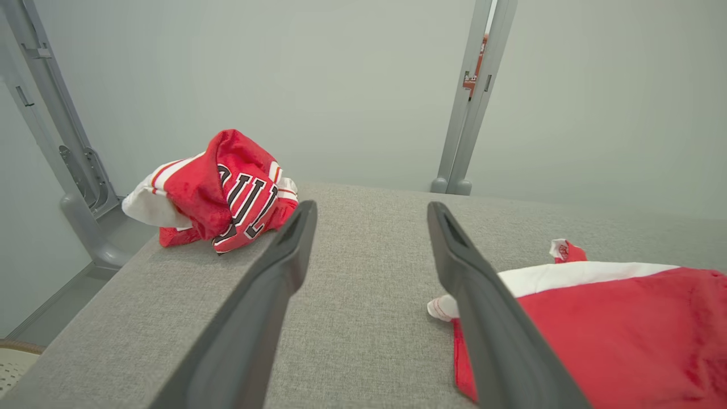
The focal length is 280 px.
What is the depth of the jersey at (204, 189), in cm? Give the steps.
True span ≈ 9.8 cm
Edges: (187, 158), (237, 248)
Apparent span = √((237 − 187)² + (248 − 158)²) = 103 px
Distance = focal length × true span / apparent span = 280 × 9.8 / 103 = 26.6 cm
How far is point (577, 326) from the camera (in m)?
0.188
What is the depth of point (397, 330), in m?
0.225
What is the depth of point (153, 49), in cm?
61.4
